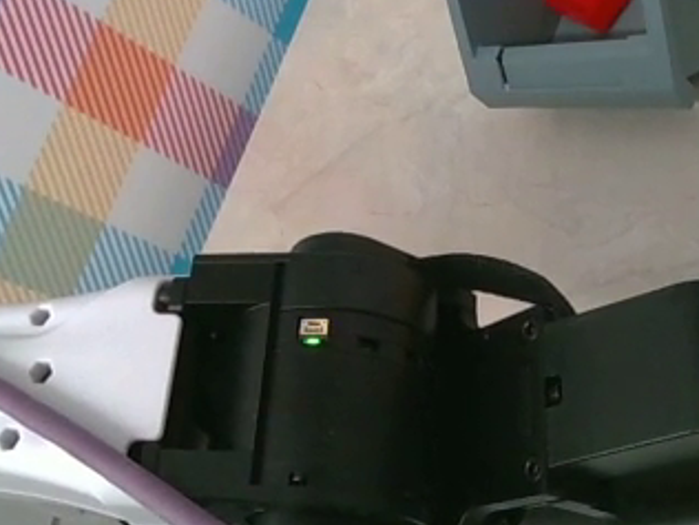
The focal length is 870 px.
Input: Which lies at a shorter distance from the camera: the surface at (x=195, y=246) or the surface at (x=109, y=466)?
(a) the surface at (x=195, y=246)
(b) the surface at (x=109, y=466)
Output: (b)
Input: Which lies at a shorter distance from the camera: the surface at (x=602, y=231) or the surface at (x=414, y=109)?
(a) the surface at (x=414, y=109)
(b) the surface at (x=602, y=231)
Output: (b)
Input: Which lies at a shorter distance from the camera: the surface at (x=25, y=264) or the surface at (x=401, y=324)?
(a) the surface at (x=401, y=324)
(b) the surface at (x=25, y=264)
Output: (a)
